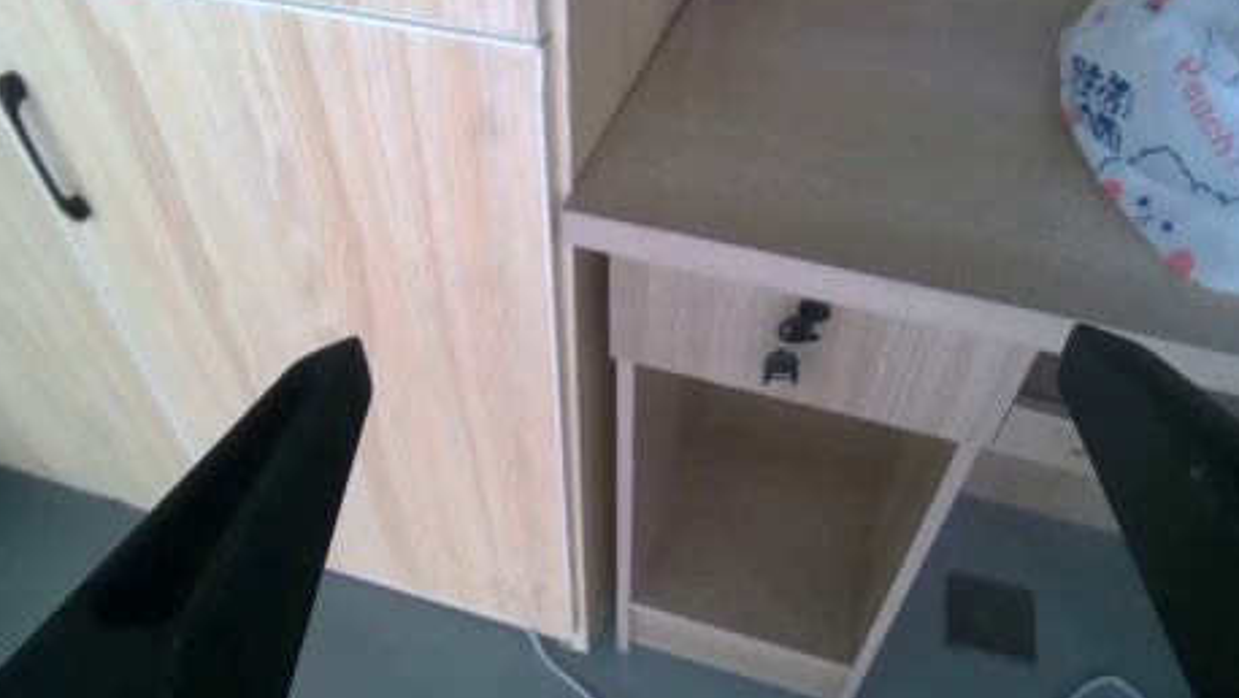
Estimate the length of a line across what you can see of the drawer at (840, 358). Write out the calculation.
Physical size ~ 26.7 cm
Endpoints: (612, 306), (1013, 398)
Size in pixels = sqrt((1013 - 612)**2 + (398 - 306)**2) = 411 px
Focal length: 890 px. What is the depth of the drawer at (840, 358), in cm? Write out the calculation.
Depth = focal length * physical size / size in pixels = 890 * 26.7 / 411 = 57.8 cm
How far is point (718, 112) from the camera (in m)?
0.62
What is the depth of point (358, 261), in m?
0.64
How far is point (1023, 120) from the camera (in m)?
0.62
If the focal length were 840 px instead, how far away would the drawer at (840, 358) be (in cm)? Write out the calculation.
Depth = focal length * physical size / size in pixels = 840 * 26.7 / 411 = 54.6 cm
